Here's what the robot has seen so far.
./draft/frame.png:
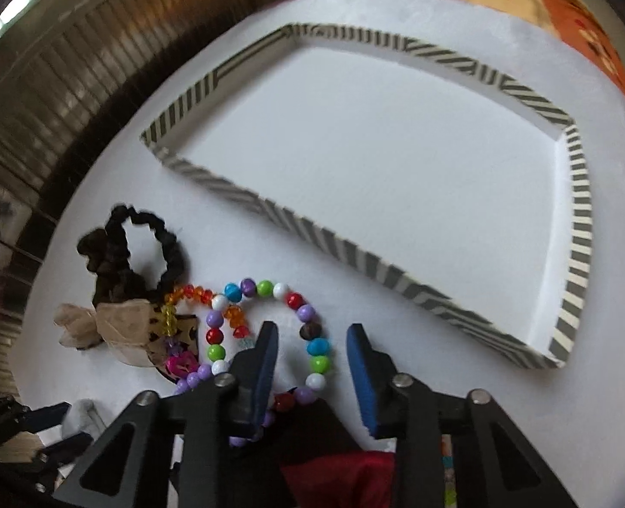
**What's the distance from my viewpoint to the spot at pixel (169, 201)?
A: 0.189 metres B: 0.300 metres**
A: 0.189 metres

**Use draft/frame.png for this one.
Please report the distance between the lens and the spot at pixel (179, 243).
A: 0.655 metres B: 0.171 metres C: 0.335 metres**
B: 0.171 metres

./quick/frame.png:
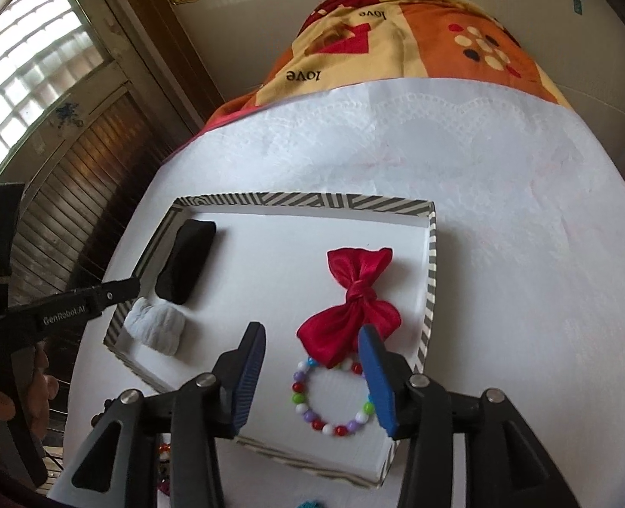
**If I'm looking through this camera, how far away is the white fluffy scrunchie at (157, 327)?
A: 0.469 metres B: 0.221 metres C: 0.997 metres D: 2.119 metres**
B: 0.221 metres

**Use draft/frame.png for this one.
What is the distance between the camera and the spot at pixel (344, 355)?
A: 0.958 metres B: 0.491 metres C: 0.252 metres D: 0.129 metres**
D: 0.129 metres

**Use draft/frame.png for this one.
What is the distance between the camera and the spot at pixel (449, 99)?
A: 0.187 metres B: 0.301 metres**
A: 0.187 metres

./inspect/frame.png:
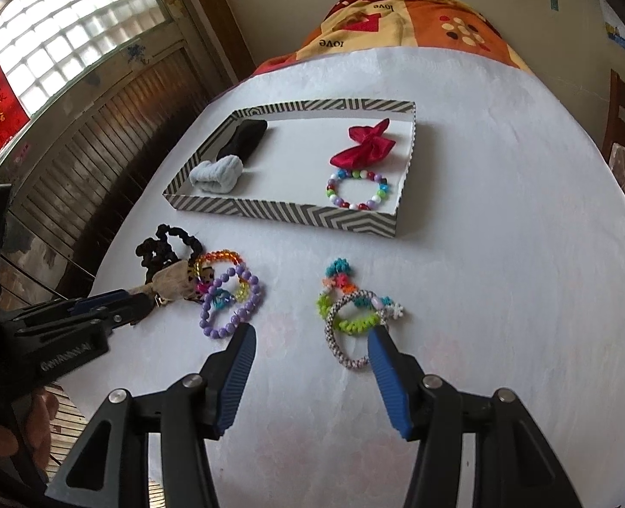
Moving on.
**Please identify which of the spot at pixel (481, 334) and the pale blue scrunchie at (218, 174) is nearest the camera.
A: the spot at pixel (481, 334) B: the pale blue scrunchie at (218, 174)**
A: the spot at pixel (481, 334)

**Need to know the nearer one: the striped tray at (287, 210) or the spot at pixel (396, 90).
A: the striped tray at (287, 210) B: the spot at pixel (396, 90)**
A: the striped tray at (287, 210)

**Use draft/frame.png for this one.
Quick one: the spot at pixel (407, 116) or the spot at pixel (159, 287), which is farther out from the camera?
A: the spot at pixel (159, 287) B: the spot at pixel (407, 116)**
B: the spot at pixel (407, 116)

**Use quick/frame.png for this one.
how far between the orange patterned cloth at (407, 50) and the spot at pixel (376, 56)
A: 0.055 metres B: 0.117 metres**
A: 0.055 metres

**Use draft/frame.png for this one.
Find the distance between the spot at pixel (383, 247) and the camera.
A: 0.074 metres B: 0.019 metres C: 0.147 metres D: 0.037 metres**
C: 0.147 metres

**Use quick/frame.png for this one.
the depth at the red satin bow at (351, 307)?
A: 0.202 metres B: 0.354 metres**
A: 0.202 metres

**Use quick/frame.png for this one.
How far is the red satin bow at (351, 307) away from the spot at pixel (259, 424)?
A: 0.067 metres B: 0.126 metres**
B: 0.126 metres

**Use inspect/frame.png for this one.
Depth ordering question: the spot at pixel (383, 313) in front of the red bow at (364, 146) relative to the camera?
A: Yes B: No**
A: Yes

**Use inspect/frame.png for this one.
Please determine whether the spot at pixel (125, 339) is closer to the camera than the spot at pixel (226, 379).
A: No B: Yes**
A: No

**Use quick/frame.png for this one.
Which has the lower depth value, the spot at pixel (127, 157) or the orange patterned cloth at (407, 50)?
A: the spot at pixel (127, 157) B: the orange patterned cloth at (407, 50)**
B: the orange patterned cloth at (407, 50)

